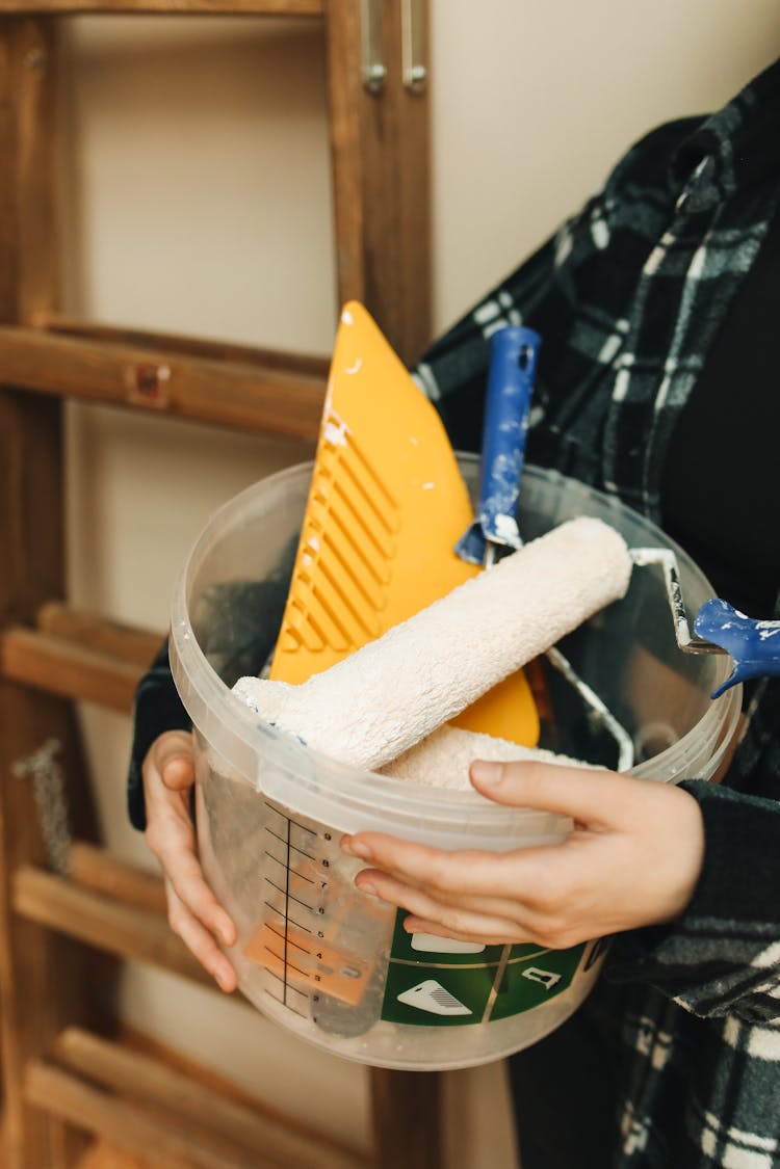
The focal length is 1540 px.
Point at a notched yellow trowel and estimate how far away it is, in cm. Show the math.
Pixel: (383, 526)
Endpoints: (347, 306), (463, 726)
Size in the image = √((463 − 347)² + (726 − 306)²) = 436 px
True size ≈ 22.5 cm
Depth = focal length × true size / size in the image = 1540 × 22.5 / 436 = 79.5 cm
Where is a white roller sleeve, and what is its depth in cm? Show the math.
Pixel: (451, 646)
Endpoints: (293, 735), (627, 549)
Size in the image = √((627 − 293)² + (735 − 549)²) = 382 px
True size ≈ 17.8 cm
Depth = focal length × true size / size in the image = 1540 × 17.8 / 382 = 71.8 cm
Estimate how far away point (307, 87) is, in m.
1.029
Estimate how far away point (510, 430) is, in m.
0.813
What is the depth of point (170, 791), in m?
0.790
